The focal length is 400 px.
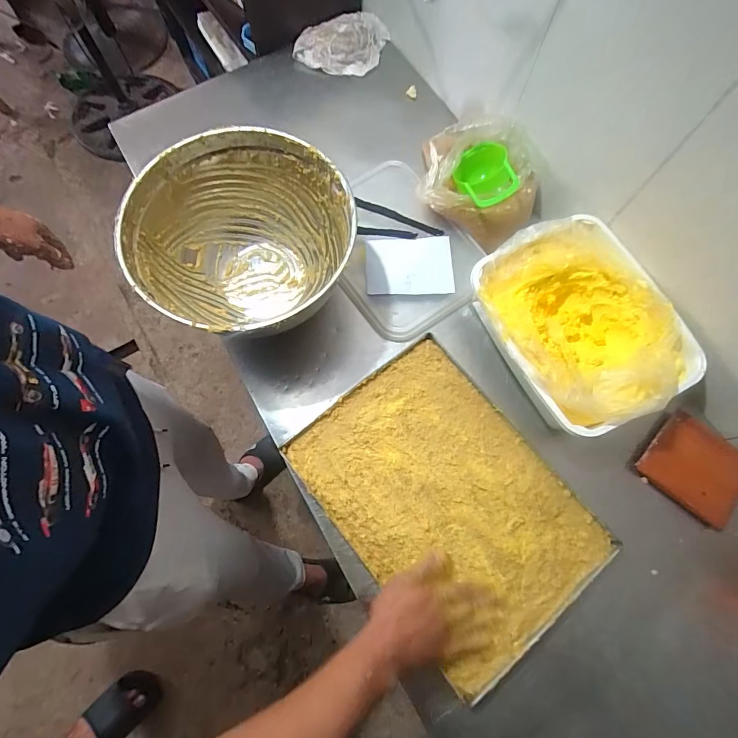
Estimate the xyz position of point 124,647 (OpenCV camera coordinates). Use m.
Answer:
(-0.738, 0.841, 1.207)

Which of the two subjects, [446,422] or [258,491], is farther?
[258,491]

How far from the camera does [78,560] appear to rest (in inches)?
12.74

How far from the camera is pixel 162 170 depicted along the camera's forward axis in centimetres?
58.6

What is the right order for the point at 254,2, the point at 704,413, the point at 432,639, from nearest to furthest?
the point at 432,639 < the point at 704,413 < the point at 254,2

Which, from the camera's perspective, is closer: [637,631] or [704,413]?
[637,631]

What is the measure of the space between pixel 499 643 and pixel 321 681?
262 millimetres

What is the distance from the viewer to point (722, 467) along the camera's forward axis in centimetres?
60.1

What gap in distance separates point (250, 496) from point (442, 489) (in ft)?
3.100

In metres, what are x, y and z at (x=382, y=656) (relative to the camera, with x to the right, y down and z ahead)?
(0.014, 0.298, 0.414)

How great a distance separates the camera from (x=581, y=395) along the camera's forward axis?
0.530 meters

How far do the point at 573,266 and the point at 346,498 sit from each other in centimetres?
48.9

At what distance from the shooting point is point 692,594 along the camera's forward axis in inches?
23.31

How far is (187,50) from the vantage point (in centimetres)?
173.0

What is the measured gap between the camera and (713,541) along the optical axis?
1.993ft

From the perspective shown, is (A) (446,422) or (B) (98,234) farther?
(B) (98,234)

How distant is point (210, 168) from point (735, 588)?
3.366 ft

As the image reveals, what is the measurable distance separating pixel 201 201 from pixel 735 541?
98.6 cm

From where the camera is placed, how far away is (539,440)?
66.0cm

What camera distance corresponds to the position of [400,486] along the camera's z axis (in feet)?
1.878

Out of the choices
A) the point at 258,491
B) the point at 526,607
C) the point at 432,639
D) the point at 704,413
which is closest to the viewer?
the point at 432,639

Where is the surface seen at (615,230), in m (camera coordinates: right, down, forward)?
(0.382, -0.216, 0.619)

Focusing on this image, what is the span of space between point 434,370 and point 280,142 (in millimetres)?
418
